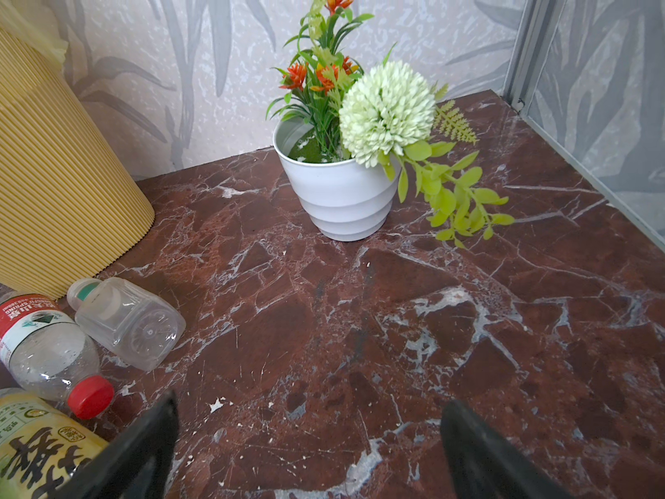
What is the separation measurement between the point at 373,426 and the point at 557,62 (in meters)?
0.505

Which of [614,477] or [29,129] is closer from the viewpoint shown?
[614,477]

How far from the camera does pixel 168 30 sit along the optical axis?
1.262ft

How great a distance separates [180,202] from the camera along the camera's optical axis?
0.439 metres

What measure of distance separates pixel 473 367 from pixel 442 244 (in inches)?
4.72

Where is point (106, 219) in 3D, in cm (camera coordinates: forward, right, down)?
(34.9, -30.6, -3.7)

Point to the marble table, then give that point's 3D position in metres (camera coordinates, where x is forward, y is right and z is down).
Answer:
(478, 345), at (0.244, 0.119, 0.074)

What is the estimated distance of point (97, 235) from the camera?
34.8cm

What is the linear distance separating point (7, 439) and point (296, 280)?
26.1 centimetres

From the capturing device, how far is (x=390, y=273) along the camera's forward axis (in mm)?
298

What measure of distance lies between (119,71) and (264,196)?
0.968 feet

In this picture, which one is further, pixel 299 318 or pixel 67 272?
pixel 67 272

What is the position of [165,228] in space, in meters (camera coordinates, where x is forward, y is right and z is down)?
(0.404, -0.255, -0.029)

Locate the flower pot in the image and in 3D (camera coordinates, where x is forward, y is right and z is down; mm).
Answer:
(340, 203), at (269, 5, -40)

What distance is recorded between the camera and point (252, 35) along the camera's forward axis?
403 millimetres

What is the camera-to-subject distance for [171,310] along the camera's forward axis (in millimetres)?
266

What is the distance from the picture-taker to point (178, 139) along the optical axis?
0.492 metres

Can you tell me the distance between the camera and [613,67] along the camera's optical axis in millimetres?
353

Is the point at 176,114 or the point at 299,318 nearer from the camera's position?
the point at 299,318
